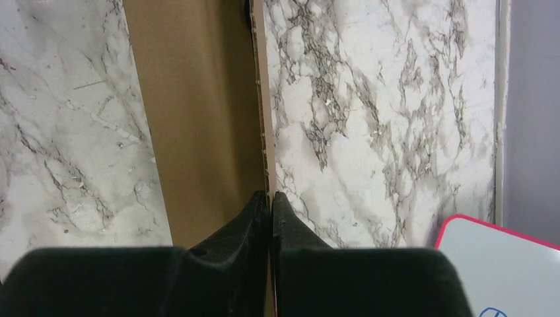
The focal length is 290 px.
**Question:** Distance to pixel (47, 222) exceeds distance to pixel (244, 213) by how much? [millimeters]
**Answer:** approx. 190 mm

**Question:** i need the depth for pixel (397, 28)
[millimeters]
**Answer:** approx. 386 mm

**Question:** I'm trying to tell which is farther from the camera, pixel (310, 53) or pixel (463, 171).
**Answer:** pixel (463, 171)

**Question:** Looking at this photo, what's the depth of pixel (26, 229)? [millimeters]
**Answer:** approx. 292 mm

